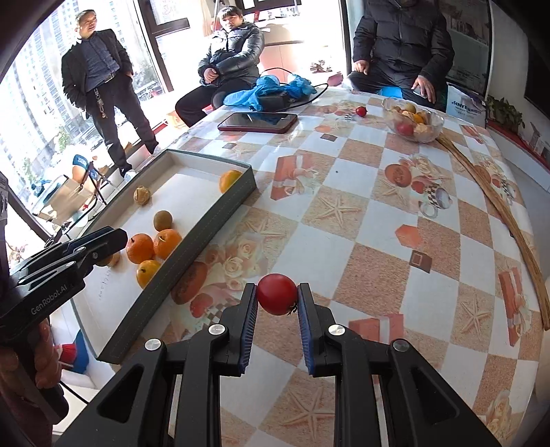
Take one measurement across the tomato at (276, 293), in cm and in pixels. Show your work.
Real span ≈ 2.4 cm
Edges: (276, 273), (276, 315)
Span in the image = 315 − 273 = 42 px
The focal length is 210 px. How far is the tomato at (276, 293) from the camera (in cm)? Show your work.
Distance = focal length × real span / span in the image = 210 × 2.4 / 42 = 12.0 cm
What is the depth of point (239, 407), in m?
0.130
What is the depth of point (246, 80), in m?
1.160
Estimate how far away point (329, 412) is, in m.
0.120
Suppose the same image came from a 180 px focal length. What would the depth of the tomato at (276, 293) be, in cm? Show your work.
Distance = focal length × real span / span in the image = 180 × 2.4 / 42 = 10.3 cm
